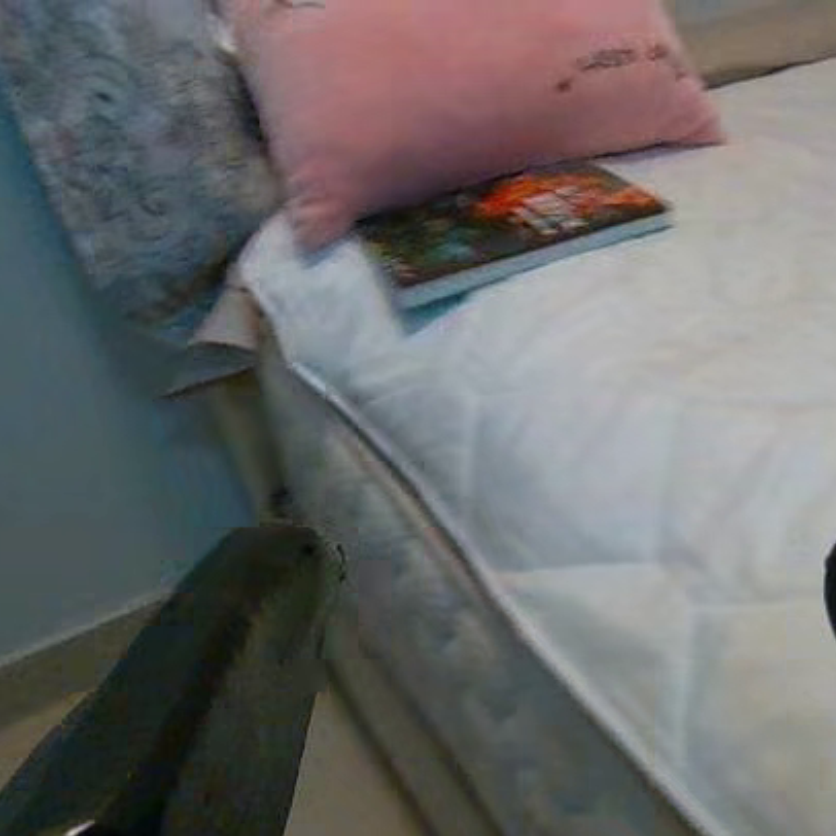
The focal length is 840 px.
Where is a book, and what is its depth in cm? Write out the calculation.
Position in the image: (470, 237)
Edge pixels: (381, 265), (642, 187)
Size in pixels = √((642 - 381)² + (265 - 187)²) = 272 px
Physical size ≈ 19.8 cm
Depth = focal length · physical size / size in pixels = 840 · 19.8 / 272 = 61.1 cm
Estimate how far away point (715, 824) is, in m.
0.313
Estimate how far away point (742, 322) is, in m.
0.471
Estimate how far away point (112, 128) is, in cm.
66.2
